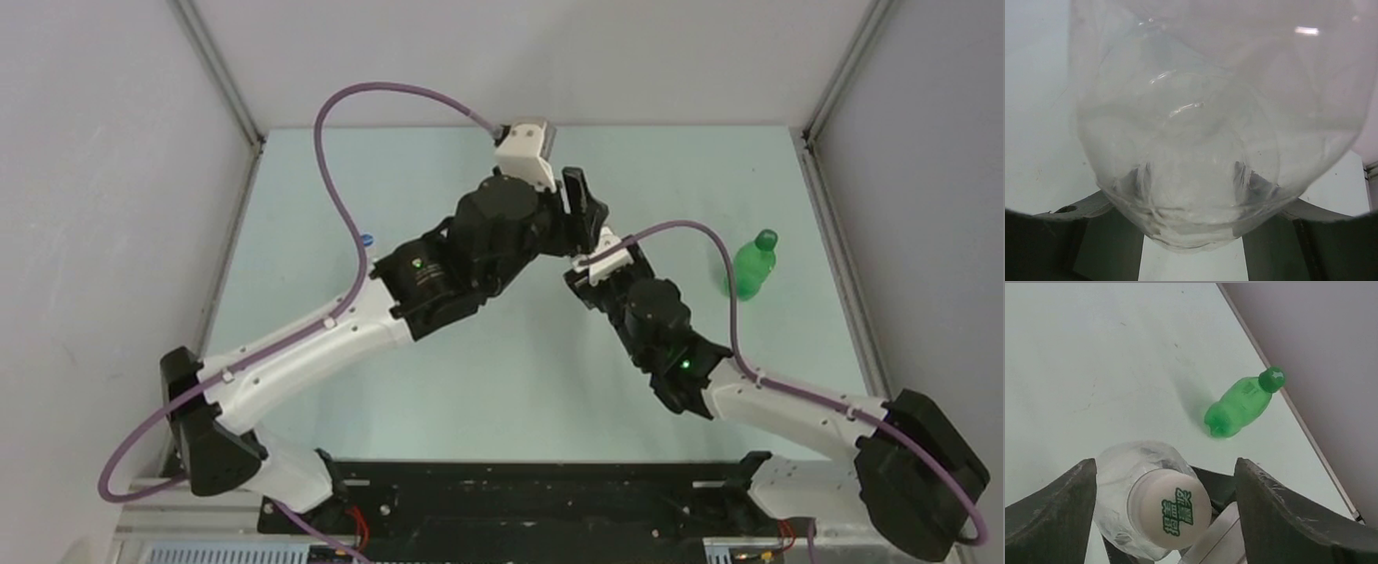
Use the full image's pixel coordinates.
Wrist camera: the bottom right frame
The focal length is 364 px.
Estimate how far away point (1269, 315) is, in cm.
75.7
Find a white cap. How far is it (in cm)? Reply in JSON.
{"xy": [1166, 513], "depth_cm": 15.1}
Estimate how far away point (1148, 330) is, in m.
0.63
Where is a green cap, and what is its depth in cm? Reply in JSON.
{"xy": [1272, 377], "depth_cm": 47.1}
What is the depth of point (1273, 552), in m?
0.10
